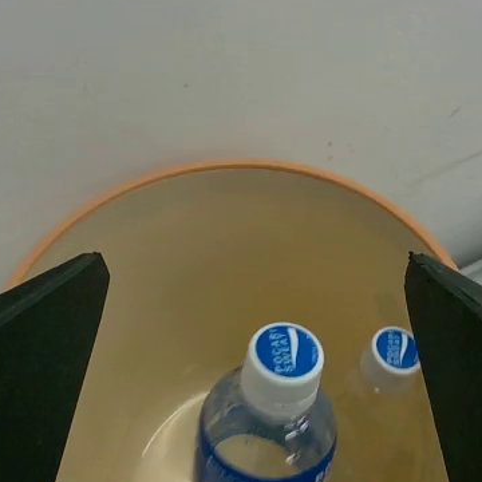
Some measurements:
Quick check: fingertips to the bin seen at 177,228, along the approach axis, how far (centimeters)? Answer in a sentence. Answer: Only counting the approach direction, the bin seen at 177,228 is forward of the fingertip plane by 12.0 centimeters.
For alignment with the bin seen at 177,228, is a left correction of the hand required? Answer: Yes.
